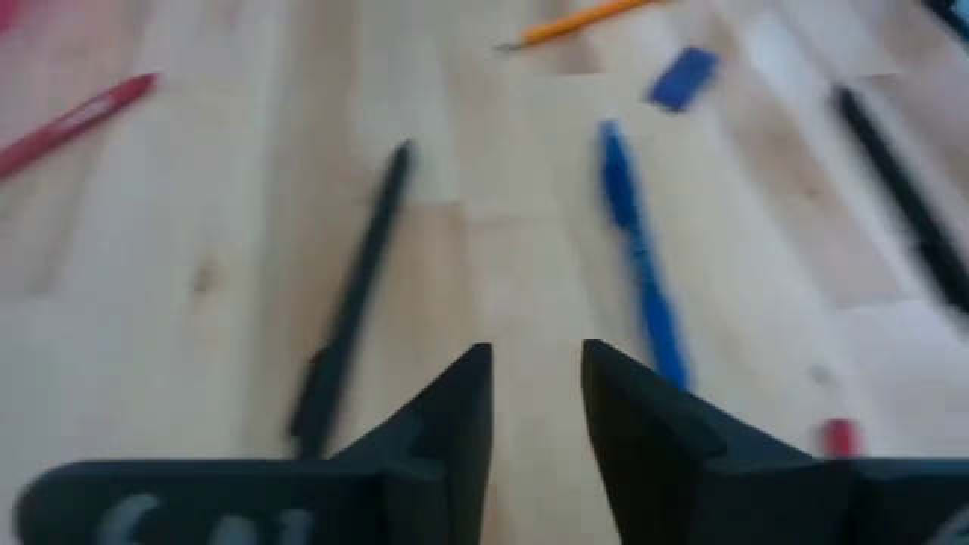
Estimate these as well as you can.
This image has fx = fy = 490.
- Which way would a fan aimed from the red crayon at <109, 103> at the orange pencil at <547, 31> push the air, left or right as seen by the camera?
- right
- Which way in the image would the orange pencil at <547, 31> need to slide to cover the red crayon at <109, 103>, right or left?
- left
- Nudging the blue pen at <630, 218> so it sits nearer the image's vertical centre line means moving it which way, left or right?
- left
